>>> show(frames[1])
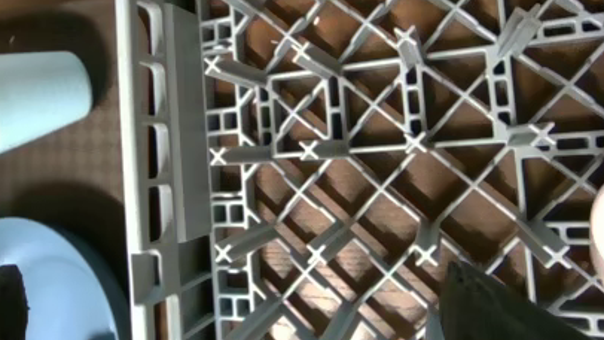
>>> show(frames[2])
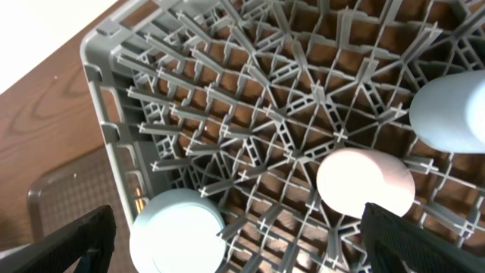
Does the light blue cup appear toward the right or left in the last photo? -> Right
